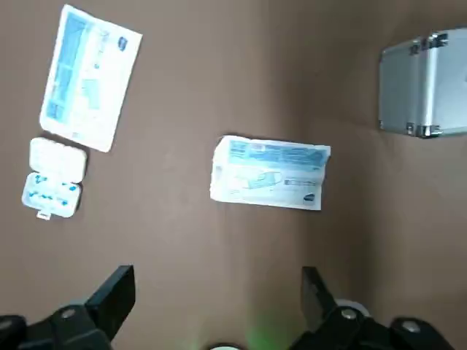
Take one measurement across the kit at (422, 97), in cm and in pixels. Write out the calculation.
True size ≈ 15.4 cm
Endpoints: (422, 37), (422, 138)
Size in the image = 138 − 37 = 101 px
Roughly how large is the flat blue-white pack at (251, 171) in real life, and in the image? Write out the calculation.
True size ≈ 24.5 cm
Endpoints: (211, 167), (324, 179)
Size in the image = √((324 − 211)² + (179 − 167)²) = 114 px
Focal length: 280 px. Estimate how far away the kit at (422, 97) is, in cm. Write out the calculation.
Distance = focal length × true size / size in the image = 280 × 15.4 / 101 = 42.7 cm
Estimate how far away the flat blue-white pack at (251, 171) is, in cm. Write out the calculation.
Distance = focal length × true size / size in the image = 280 × 24.5 / 114 = 60.2 cm
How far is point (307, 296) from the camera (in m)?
0.128
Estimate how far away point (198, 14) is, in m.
0.536
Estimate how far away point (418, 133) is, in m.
0.461
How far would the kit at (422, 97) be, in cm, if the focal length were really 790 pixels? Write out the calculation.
Distance = focal length × true size / size in the image = 790 × 15.4 / 101 = 120.5 cm
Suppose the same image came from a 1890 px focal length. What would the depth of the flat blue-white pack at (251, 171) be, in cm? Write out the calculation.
Distance = focal length × true size / size in the image = 1890 × 24.5 / 114 = 406.2 cm
